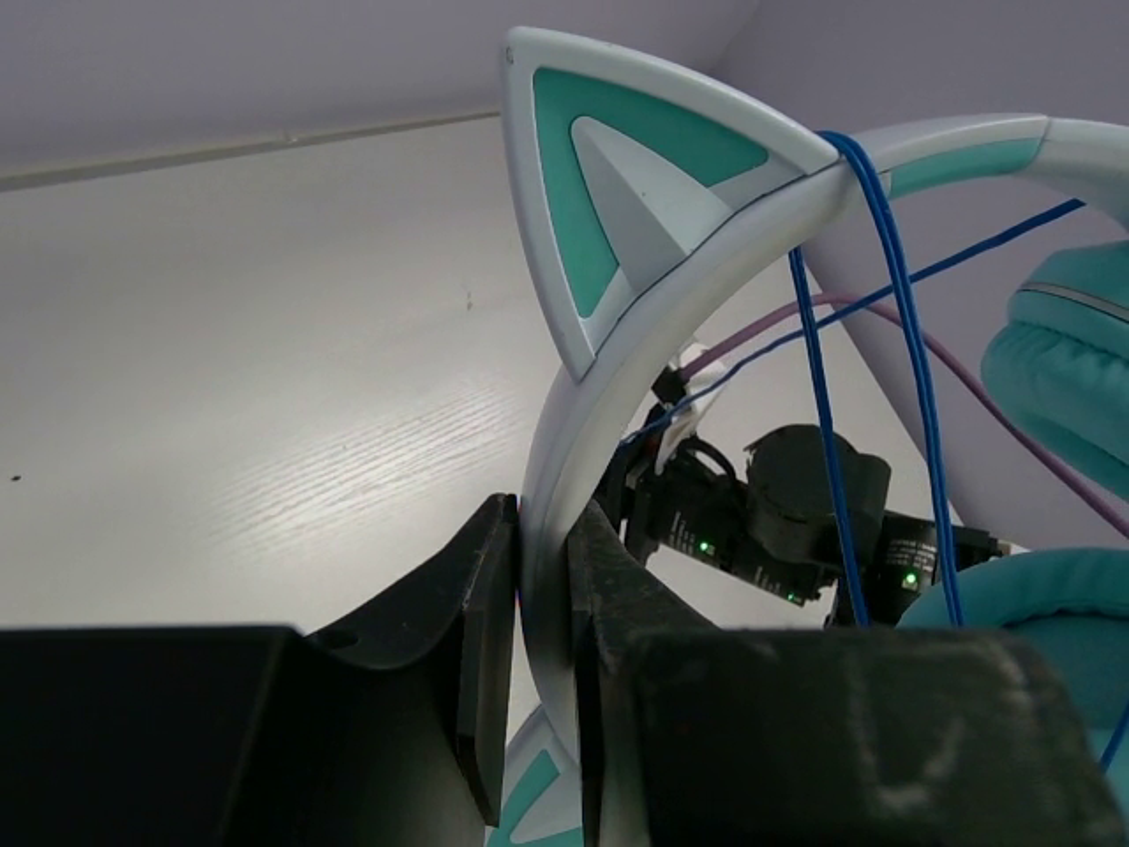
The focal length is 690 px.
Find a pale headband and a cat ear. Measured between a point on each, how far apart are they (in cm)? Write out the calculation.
Pale headband: pixel (583, 426), depth ≈ 11.5 cm
Cat ear: pixel (618, 196), depth ≈ 10.7 cm
Difference in the image plane ≈ 3.6 cm
Depth difference = 11.5 − 10.7 = 0.8 cm
Straight-line distance = √(difference in the image plane² + depth difference²) = √(3.6² + 0.8²) = 3.7 cm
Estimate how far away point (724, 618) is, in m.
0.64
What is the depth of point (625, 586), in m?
0.09
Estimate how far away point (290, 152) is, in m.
0.61
